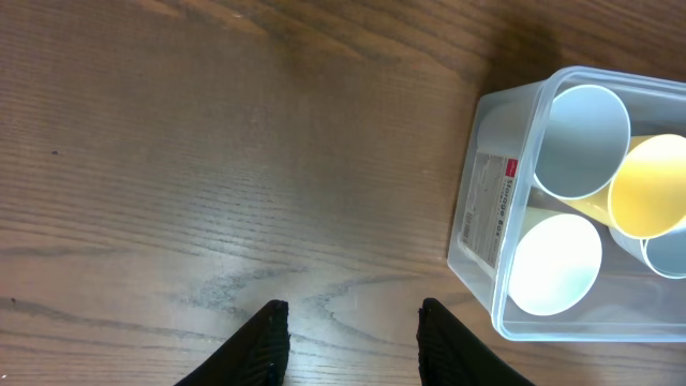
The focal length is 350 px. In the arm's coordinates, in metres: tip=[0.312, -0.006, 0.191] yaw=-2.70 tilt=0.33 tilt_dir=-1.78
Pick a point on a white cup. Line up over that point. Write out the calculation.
White cup: at (558, 253)
Going straight down, the gripper lands at: (295, 188)
Offset right in the image ≈ 0.178 m
Offset up in the image ≈ -0.035 m
Image right, in the arm's axes = (cos(yaw), sin(yaw)) = (cos(-2.70), sin(-2.70)) = (-0.904, -0.427)
Image up, in the arm's axes = (-sin(yaw), cos(yaw)) = (0.427, -0.904)
Move = offset right × image right + offset up × image up = 0.178 × (-0.904, -0.427) + (-0.035) × (0.427, -0.904) = (-0.176, -0.044) m
New position = tip + move = (0.312, -0.006) + (-0.176, -0.044) = (0.136, -0.050) m
Length of the move = √((-0.176)² + (-0.044)²) = 0.181 m
Lined up before the move (within 0.02 m)? 0.181 ≥ 0.02, so no
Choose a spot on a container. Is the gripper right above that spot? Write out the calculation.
Container: at (629, 310)
Going straight down, the gripper lands at: (295, 188)
Offset right in the image ≈ 0.371 m
Offset up in the image ≈ -0.150 m
Image right, in the arm's axes = (cos(yaw), sin(yaw)) = (cos(-2.70), sin(-2.70)) = (-0.904, -0.427)
Image up, in the arm's axes = (-sin(yaw), cos(yaw)) = (0.427, -0.904)
Move = offset right × image right + offset up × image up = 0.371 × (-0.904, -0.427) + (-0.150) × (0.427, -0.904) = (-0.399, -0.023) m
New position = tip + move = (0.312, -0.006) + (-0.399, -0.023) = (-0.087, -0.029) m
Length of the move = √((-0.399)² + (-0.023)²) = 0.400 m
Lined up (within 0.02 m)? 0.400 ≥ 0.02, so no
